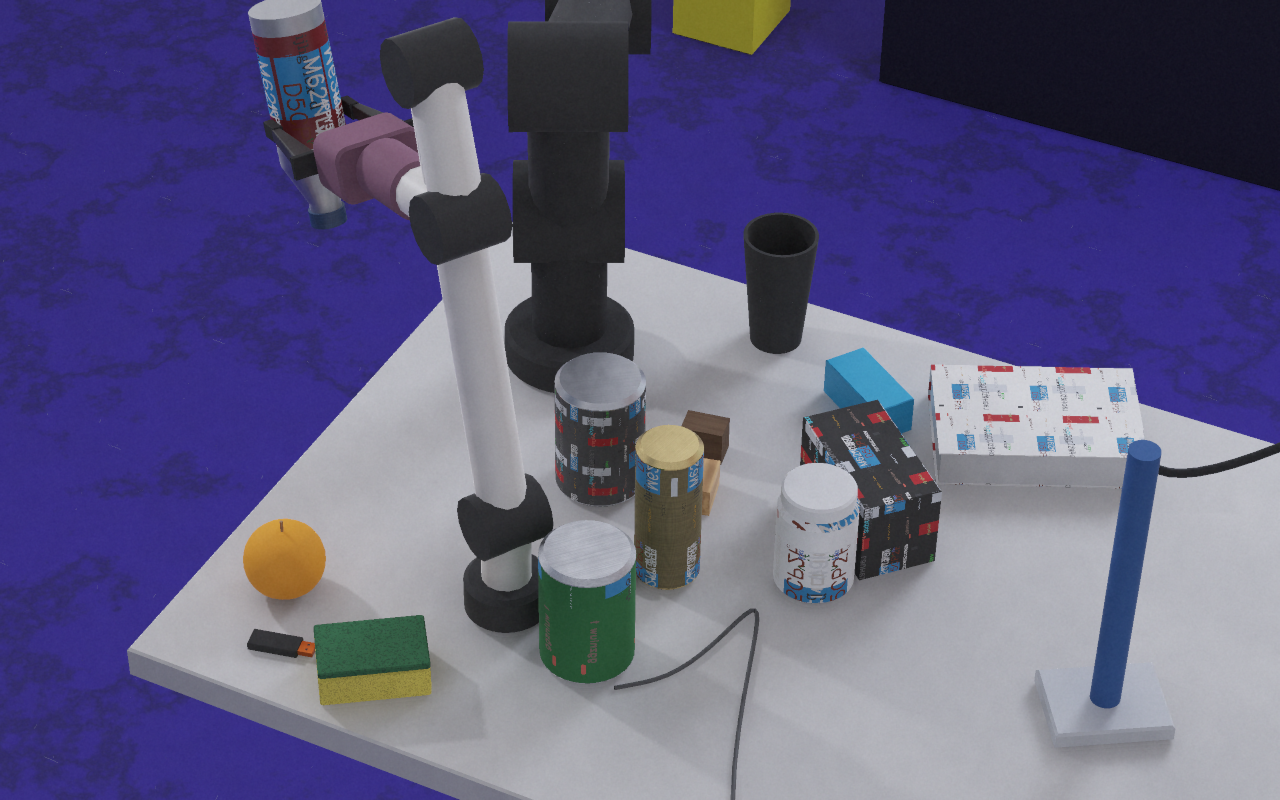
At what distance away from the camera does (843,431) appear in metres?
2.351

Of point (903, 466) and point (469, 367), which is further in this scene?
point (903, 466)

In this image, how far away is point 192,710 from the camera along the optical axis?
323.3 centimetres

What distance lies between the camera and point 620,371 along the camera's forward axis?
2.353 meters

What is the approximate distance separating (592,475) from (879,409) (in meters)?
0.241

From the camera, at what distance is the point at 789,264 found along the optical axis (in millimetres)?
2477

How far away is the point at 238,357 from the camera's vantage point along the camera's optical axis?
3719 mm

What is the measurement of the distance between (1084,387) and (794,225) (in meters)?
0.287

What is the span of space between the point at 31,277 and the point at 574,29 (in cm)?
177.2

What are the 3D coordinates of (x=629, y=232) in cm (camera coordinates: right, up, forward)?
(-1.4, 22.7, 393.8)

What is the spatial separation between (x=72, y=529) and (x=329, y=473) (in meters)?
1.127

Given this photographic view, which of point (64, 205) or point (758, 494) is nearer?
point (758, 494)

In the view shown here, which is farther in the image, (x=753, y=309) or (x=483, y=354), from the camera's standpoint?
(x=753, y=309)

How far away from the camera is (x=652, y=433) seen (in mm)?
2256

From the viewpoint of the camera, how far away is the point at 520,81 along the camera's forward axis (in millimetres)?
2229

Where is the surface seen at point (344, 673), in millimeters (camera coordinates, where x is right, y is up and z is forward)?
(-223, -206, 2191)

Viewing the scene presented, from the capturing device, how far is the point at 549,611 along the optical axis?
86.44 inches
